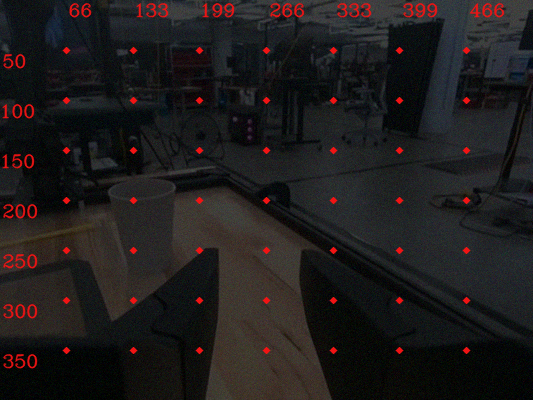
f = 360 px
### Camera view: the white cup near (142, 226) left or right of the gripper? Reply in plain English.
It's left for the white cup near (142, 226).

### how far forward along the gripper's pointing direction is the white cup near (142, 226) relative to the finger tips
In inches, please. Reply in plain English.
Looks like 11.5 inches.

